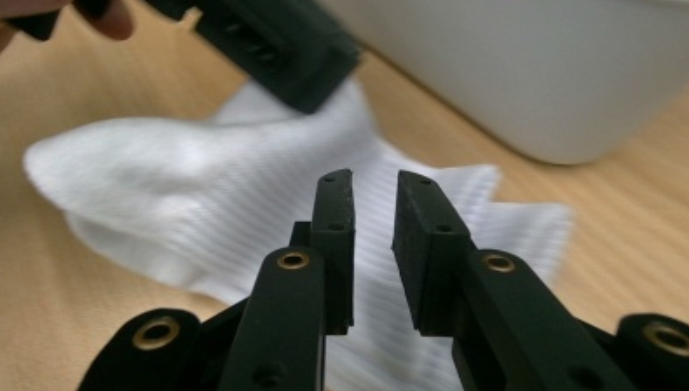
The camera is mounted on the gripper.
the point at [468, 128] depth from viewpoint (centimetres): 18
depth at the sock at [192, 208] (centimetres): 10
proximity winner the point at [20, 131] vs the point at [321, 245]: point at [321, 245]
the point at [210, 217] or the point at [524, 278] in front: point at [524, 278]
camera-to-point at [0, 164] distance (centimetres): 17
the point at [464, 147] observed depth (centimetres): 17
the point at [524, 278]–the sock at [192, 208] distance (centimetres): 8
